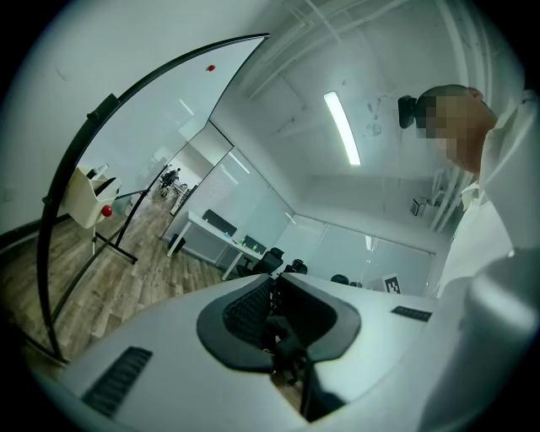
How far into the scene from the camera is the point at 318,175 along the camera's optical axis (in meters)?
3.661

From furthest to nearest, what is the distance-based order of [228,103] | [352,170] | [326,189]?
[326,189] > [352,170] > [228,103]

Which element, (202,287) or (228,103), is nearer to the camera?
(202,287)

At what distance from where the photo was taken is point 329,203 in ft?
10.456

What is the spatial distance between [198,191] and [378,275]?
12.119 ft

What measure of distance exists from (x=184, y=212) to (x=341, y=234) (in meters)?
3.271

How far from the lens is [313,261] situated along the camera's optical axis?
268.8 centimetres

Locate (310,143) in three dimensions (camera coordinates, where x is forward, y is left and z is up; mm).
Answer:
(2762, -941, 1662)

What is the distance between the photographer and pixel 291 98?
1.940 metres

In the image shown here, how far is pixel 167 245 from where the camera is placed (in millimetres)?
1879

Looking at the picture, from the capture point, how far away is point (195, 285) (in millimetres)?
1520

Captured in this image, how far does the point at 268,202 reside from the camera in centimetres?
317.3

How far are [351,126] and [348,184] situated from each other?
1.586 metres

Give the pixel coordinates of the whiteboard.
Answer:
(160, 126)

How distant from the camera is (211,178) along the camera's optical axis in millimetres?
2321

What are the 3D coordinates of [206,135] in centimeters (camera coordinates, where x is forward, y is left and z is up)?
(215.9, 130.8, 156.1)

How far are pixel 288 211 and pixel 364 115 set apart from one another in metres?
2.824

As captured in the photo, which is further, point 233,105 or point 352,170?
point 352,170
